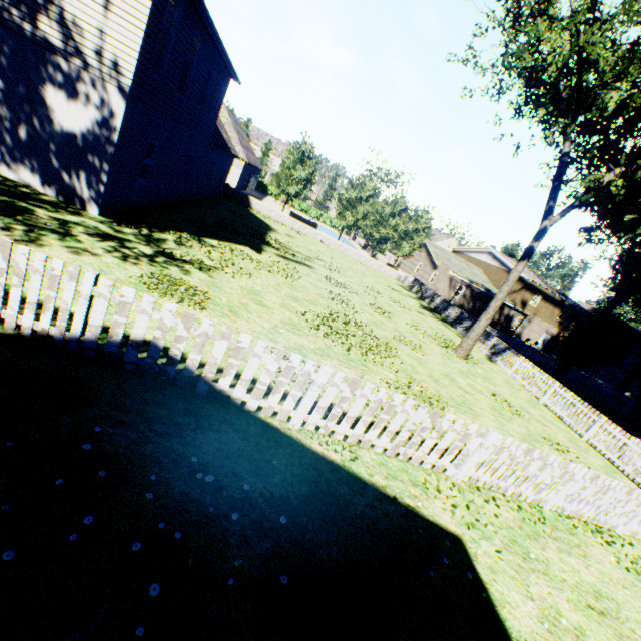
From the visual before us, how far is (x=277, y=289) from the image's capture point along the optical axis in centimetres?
1180

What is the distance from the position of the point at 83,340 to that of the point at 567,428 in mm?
17617

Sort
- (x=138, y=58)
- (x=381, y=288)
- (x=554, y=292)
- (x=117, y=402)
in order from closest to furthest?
(x=117, y=402)
(x=138, y=58)
(x=381, y=288)
(x=554, y=292)

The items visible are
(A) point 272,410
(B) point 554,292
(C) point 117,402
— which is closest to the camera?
(C) point 117,402

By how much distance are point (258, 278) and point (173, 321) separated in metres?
7.50

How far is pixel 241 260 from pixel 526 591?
12105 mm

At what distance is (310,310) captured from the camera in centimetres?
1123

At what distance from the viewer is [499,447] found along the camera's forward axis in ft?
20.0

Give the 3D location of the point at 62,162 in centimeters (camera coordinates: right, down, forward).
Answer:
(-733, -448, 911)

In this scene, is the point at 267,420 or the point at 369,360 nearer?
the point at 267,420

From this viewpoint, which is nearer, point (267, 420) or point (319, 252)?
point (267, 420)

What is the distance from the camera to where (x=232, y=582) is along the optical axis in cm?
301

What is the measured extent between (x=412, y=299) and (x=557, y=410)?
13732mm

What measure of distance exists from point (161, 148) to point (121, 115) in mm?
3448

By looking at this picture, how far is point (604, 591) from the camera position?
5535mm

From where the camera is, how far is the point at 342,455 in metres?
5.34

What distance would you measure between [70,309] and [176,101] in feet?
35.7

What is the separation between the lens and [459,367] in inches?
570

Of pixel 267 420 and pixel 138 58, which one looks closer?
pixel 267 420

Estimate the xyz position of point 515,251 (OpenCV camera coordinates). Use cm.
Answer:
(3824, -1347, 6291)

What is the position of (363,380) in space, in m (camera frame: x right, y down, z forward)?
(1.12, 1.57, 8.44)

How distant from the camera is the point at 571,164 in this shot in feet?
58.9

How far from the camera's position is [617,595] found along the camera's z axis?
18.1ft
